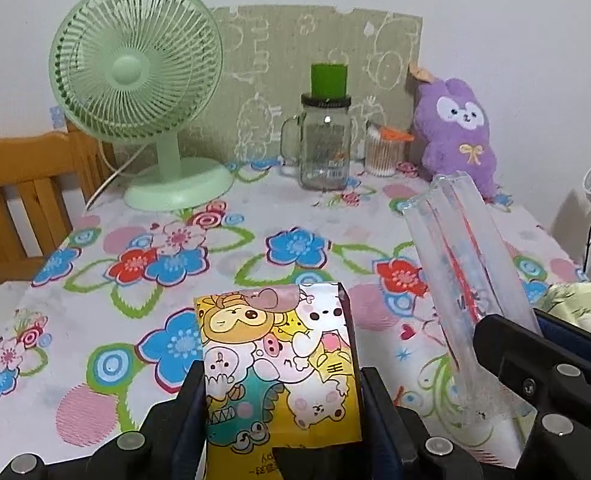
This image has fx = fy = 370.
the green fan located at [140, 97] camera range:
38.1 cm
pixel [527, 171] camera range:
70.3 cm
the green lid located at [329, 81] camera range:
48.1 cm
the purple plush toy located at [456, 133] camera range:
53.8 cm
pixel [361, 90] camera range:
61.5 cm
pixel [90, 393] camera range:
24.8 cm
